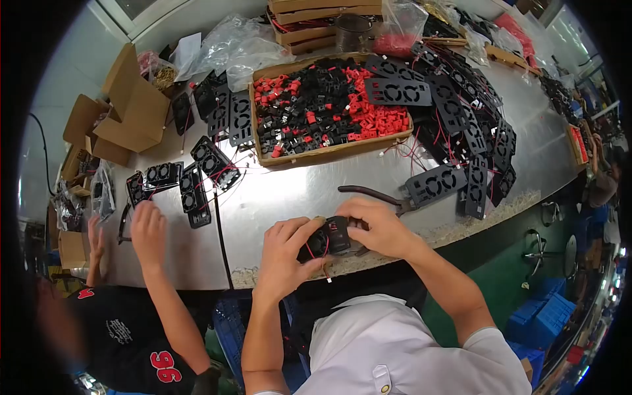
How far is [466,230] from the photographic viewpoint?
1.163ft

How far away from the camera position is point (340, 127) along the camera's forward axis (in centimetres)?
36.3

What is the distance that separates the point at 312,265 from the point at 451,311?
0.965ft

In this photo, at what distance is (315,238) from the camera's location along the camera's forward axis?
31.6 cm

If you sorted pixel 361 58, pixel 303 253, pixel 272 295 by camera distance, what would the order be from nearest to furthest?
pixel 272 295 → pixel 303 253 → pixel 361 58

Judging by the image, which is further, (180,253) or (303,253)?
(180,253)

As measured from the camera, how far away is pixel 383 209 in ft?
0.946

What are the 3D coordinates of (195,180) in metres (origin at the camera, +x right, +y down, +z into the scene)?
(-0.282, -0.047, 0.370)

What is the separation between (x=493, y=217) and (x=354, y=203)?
0.359 m

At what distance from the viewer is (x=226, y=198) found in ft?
1.242

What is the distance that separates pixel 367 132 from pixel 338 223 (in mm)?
181

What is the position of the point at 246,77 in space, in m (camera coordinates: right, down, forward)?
(-0.173, -0.270, 0.353)

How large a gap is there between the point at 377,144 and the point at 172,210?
1.575 feet

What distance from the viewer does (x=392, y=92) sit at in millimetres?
331

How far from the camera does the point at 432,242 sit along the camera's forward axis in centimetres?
35.6

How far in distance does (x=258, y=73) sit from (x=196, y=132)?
0.686 ft

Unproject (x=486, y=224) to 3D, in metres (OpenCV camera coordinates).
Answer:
(0.373, 0.053, 0.356)

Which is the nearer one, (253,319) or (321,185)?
(253,319)

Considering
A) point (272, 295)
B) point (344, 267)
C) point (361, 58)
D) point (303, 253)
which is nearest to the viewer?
point (272, 295)

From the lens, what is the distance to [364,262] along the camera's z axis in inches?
13.87

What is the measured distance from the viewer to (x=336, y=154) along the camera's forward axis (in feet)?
1.198

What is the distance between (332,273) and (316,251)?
0.067 m
